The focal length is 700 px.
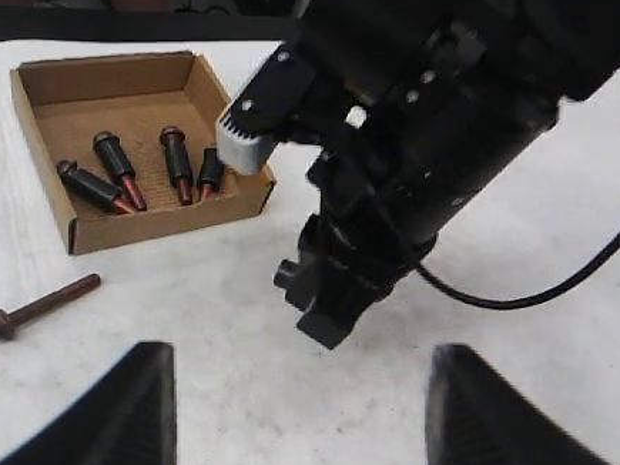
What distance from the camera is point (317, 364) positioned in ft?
1.586

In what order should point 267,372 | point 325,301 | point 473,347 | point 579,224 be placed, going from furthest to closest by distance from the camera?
point 579,224, point 473,347, point 267,372, point 325,301

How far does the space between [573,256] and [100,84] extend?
0.431 metres

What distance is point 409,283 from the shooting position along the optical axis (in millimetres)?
554

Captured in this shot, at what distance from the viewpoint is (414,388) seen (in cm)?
49.5

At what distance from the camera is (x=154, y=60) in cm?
57.3

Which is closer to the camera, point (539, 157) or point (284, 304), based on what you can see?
point (284, 304)

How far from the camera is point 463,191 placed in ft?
1.034

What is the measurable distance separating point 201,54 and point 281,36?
145 millimetres

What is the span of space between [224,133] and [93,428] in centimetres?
25.4

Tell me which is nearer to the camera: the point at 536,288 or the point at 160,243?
the point at 160,243

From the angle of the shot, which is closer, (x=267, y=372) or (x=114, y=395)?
(x=114, y=395)

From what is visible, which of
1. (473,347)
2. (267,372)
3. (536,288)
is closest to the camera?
(267,372)

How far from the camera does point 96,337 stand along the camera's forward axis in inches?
17.57

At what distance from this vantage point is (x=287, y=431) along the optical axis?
447mm

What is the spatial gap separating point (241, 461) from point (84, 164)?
248 mm

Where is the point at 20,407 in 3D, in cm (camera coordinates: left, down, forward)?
(16.5, 9.9, 40.6)

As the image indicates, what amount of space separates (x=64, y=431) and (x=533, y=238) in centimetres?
59.1

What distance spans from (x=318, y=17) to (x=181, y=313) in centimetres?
24.4

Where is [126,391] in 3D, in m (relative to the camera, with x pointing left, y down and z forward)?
(0.025, 0.021, 0.095)

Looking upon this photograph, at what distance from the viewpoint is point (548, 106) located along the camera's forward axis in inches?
11.56

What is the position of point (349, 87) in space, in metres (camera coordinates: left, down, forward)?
(-0.018, -0.066, 0.319)

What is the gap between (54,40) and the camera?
1.985ft
